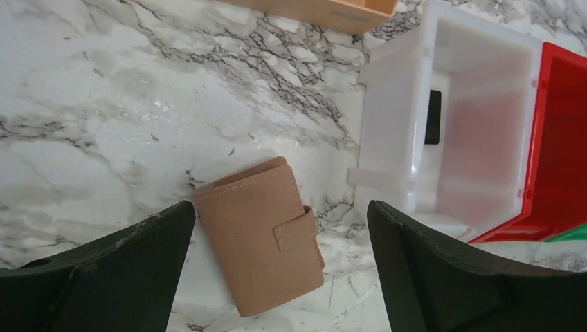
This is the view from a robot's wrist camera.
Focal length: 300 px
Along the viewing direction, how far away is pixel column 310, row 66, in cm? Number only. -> 25.1
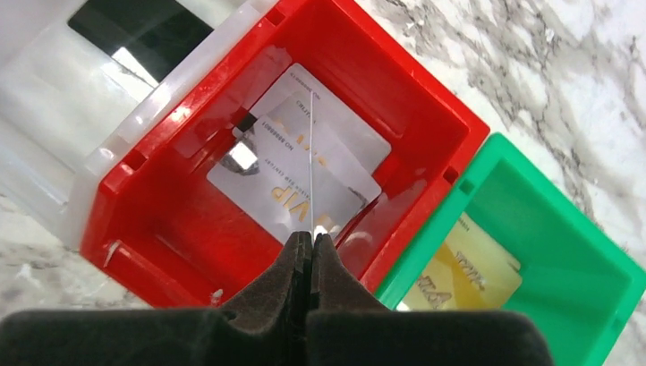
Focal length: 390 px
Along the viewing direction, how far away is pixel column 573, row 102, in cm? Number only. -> 30.3
